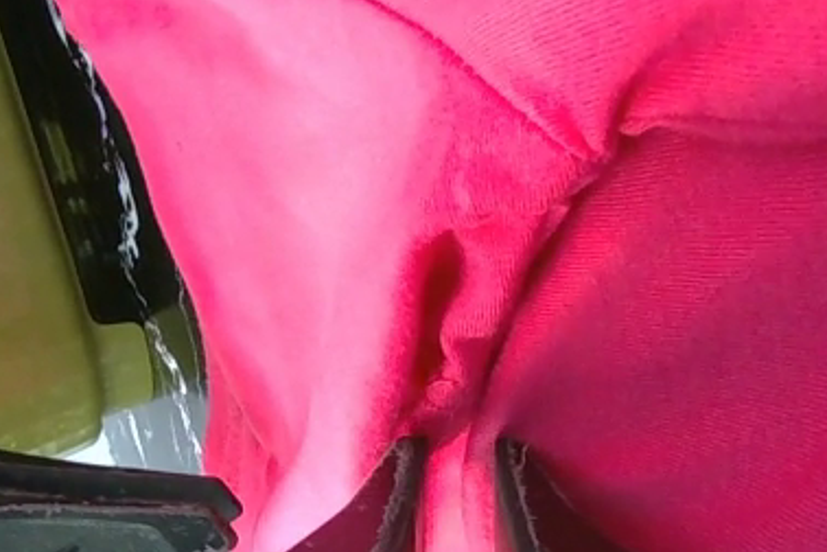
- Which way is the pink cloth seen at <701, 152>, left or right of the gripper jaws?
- It's right for the pink cloth seen at <701, 152>.
